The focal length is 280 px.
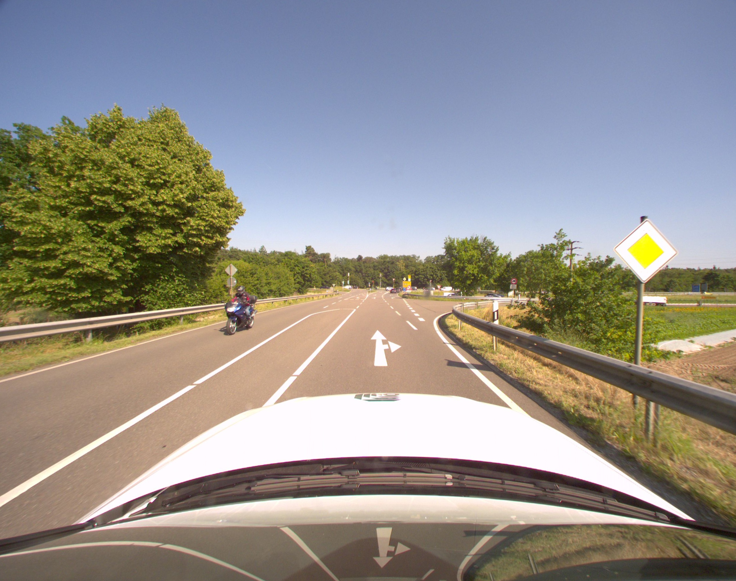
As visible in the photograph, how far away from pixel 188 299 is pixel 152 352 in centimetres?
848

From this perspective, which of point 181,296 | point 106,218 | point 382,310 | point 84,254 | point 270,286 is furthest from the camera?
point 270,286

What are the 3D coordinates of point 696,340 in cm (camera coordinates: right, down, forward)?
(2781, 436, 2367)

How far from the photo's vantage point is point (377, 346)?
749cm

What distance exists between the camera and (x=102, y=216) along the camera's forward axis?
441 inches

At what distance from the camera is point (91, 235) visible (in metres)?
10.9

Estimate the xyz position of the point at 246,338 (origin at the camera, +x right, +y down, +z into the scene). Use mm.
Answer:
(-4052, 1559, 8800)

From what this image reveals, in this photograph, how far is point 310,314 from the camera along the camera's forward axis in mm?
16869

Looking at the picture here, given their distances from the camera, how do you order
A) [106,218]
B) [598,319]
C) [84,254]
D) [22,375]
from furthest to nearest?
[106,218]
[84,254]
[598,319]
[22,375]

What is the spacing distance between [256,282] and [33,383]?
38.1 metres

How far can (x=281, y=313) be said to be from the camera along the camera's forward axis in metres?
17.7

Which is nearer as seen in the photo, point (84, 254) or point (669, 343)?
point (84, 254)

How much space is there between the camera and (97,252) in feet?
35.2

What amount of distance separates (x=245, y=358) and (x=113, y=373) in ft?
7.30

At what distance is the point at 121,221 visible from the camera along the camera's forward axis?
11192mm

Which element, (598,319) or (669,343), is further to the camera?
(669,343)

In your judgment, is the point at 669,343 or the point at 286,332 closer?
the point at 286,332

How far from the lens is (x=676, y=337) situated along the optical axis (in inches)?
983

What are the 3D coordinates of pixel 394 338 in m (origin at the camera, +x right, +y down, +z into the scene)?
(0.68, 1.56, 8.77)

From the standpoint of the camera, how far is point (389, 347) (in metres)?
7.45

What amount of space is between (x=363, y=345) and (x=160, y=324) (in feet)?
38.0

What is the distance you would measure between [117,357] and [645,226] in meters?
10.2

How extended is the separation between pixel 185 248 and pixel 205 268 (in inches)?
91.6
